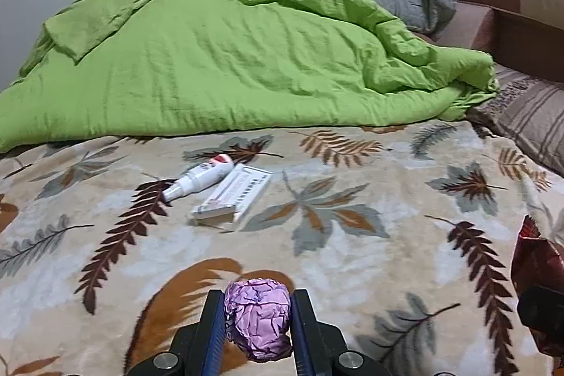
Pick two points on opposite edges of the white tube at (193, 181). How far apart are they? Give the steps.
Physical size ≈ 10.1 cm
Edge pixels: (163, 199), (231, 160)
Apparent size = sqrt((231 - 163)^2 + (199 - 160)^2) = 78 px
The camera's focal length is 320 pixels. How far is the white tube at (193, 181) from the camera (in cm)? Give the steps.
Depth = focal length * physical size / apparent size = 320 * 10.1 / 78 = 41.4 cm
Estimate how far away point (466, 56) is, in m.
0.543
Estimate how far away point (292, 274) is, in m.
0.275
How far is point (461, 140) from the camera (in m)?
0.523
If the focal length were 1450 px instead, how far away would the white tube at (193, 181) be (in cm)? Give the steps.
Depth = focal length * physical size / apparent size = 1450 * 10.1 / 78 = 187.8 cm
